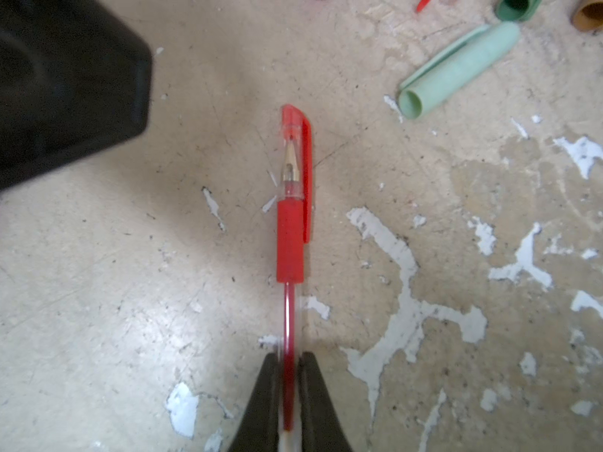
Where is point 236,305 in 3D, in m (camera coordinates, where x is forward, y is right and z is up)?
(0.098, -0.026, -0.029)

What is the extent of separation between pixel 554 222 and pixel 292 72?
129 millimetres

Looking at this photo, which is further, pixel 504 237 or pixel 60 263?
pixel 504 237

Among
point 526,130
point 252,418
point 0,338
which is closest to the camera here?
point 252,418

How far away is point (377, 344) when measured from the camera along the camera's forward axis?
103 millimetres

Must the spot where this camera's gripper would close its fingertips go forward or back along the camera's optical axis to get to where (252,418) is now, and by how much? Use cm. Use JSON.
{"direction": "back", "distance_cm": 3.0}

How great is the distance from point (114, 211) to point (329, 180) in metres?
0.087

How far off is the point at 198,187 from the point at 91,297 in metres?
0.056

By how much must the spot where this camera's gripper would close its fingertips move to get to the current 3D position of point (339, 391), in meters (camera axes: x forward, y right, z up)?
(0.004, 0.020, -0.009)

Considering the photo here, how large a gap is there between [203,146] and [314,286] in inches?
2.76

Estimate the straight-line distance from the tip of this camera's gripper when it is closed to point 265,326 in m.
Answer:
0.017

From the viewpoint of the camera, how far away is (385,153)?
0.368 ft

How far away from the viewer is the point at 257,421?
6.4cm

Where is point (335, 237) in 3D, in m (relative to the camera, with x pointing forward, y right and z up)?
(0.105, 0.013, -0.004)

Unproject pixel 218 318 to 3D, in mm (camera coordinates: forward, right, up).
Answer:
(96, -32, -33)

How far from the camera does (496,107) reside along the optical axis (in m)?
0.121

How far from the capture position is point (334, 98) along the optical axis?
0.368 ft

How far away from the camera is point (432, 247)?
0.110m

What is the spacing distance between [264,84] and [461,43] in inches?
3.50

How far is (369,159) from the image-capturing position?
0.111m

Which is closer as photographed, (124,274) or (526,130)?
(124,274)

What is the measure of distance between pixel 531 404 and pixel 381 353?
2.49 inches

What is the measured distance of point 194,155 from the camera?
0.102 meters

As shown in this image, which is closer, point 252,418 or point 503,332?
point 252,418

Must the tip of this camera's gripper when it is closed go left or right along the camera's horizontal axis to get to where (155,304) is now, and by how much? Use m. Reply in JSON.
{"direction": "left", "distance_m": 0.050}

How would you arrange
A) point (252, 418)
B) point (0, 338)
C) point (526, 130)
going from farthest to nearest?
point (526, 130) → point (0, 338) → point (252, 418)

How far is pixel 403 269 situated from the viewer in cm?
10.7
